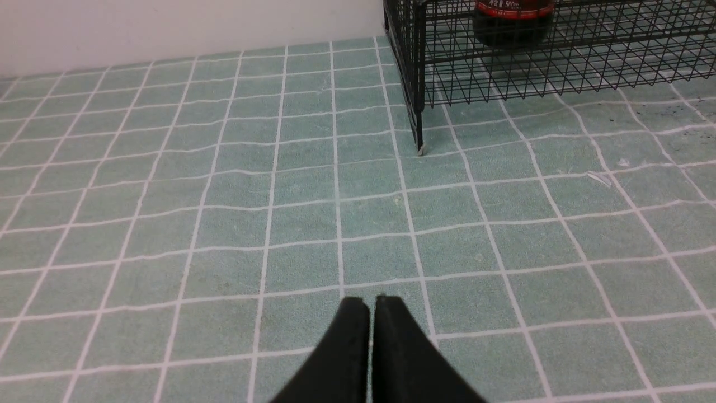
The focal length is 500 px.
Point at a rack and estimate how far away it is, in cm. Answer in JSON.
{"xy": [617, 43], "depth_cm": 48.7}
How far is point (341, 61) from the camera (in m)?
0.51
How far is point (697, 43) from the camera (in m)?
0.50
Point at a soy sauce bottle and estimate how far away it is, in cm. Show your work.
Location: (513, 21)
Opposite edges: (474, 24), (551, 24)
Apparent size = 551 - 474 = 77 px
Real size ~ 6.2 cm
Distance from the camera = focal length * real size / apparent size = 500 * 6.2 / 77 = 40.3 cm
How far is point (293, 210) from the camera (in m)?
0.35
